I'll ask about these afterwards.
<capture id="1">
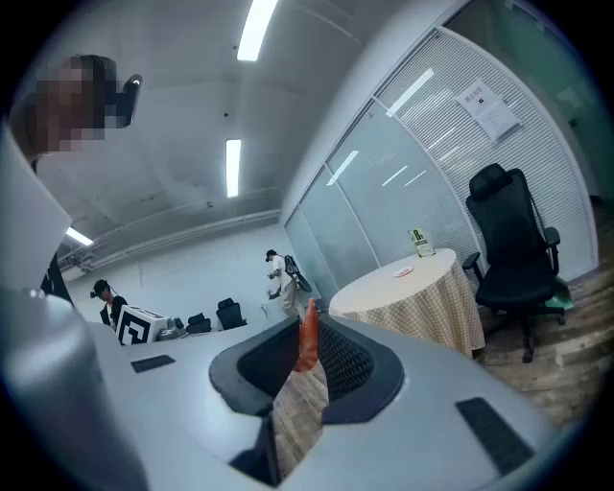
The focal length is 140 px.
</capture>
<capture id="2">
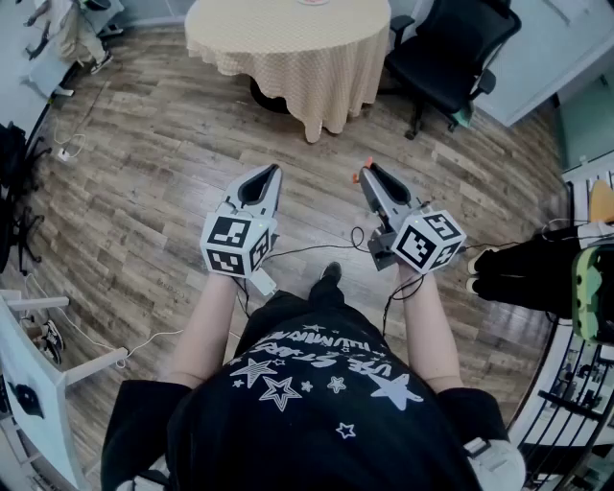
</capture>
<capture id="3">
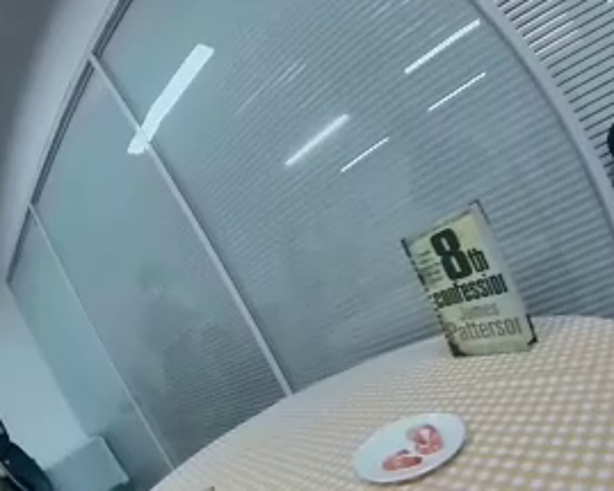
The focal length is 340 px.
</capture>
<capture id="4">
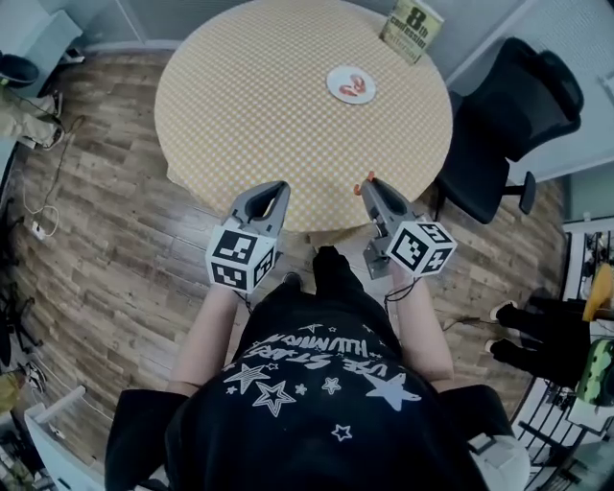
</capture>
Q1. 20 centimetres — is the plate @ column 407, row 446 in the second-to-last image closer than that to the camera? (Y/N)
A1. N.

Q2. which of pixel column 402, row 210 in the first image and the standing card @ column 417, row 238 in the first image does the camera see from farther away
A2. Checking pixel column 402, row 210 in the first image against the standing card @ column 417, row 238 in the first image, the farther from the camera turns out to be pixel column 402, row 210 in the first image.

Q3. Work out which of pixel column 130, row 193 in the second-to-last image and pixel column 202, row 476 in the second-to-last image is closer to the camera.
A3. In the depth comparison of pixel column 130, row 193 in the second-to-last image and pixel column 202, row 476 in the second-to-last image, the closer one is pixel column 202, row 476 in the second-to-last image.

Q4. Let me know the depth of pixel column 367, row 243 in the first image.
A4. The range from the camera to pixel column 367, row 243 in the first image is 184 centimetres.

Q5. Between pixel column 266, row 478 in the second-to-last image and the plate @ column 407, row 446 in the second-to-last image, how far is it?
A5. From the plate @ column 407, row 446 in the second-to-last image to pixel column 266, row 478 in the second-to-last image it is 25 centimetres.

